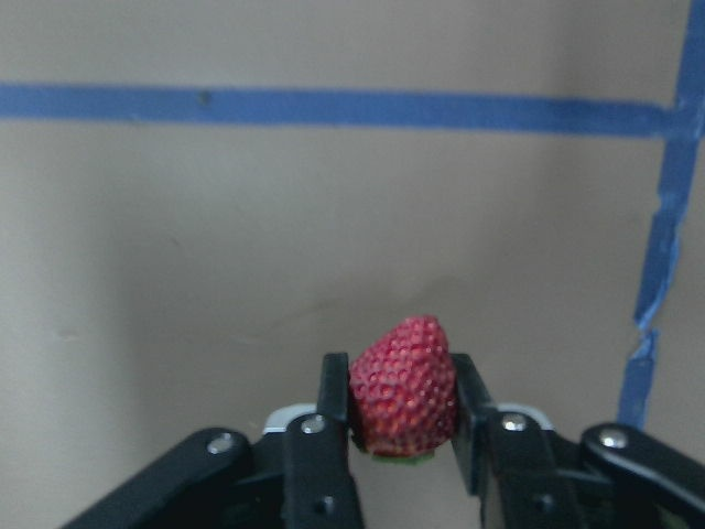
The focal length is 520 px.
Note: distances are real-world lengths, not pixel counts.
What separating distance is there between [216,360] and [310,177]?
6.7 cm

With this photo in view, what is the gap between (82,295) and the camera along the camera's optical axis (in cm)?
16.3

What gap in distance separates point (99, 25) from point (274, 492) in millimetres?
132

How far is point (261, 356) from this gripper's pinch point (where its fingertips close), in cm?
4.5

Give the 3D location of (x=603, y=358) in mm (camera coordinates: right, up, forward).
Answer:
(77, -31, 165)

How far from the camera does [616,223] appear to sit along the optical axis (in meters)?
0.153

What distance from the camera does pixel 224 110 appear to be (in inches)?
5.80

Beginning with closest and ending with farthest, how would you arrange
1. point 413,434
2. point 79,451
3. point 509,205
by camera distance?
1. point 413,434
2. point 509,205
3. point 79,451

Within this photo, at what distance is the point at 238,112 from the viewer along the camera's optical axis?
0.484 ft

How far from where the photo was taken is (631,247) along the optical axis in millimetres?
155

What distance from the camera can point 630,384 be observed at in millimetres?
167

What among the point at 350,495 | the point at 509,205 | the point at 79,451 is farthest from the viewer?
the point at 79,451

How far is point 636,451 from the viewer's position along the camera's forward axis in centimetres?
10.1

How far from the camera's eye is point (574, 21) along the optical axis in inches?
5.48

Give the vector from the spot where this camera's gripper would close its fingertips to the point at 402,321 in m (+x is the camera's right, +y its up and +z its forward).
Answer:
(0.001, 0.020, 0.004)

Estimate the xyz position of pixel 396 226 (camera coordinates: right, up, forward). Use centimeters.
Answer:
(1.0, 1.1, 15.5)

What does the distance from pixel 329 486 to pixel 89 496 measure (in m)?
0.143

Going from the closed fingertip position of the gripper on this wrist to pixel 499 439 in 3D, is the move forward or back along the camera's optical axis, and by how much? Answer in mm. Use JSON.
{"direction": "back", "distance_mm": 52}

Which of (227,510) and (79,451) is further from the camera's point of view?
(79,451)

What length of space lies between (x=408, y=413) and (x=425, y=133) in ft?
0.254

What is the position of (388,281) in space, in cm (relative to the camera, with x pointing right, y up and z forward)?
(0.8, -0.6, 16.0)

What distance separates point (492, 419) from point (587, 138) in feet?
0.278

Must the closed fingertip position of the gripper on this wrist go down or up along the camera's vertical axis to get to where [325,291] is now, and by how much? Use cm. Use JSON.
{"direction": "up", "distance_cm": 3.0}

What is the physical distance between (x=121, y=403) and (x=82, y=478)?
0.035 meters

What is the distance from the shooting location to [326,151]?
5.89 inches

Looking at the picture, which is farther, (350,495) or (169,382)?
(169,382)
